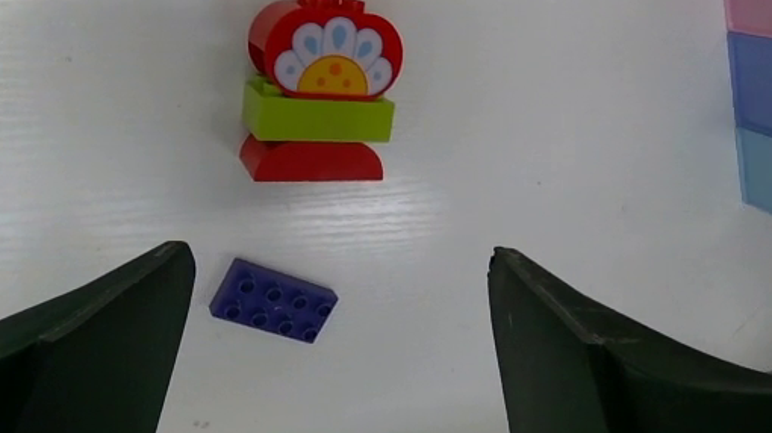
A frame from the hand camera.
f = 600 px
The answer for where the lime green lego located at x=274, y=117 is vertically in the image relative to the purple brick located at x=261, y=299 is up.
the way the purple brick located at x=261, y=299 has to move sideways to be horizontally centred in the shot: right.
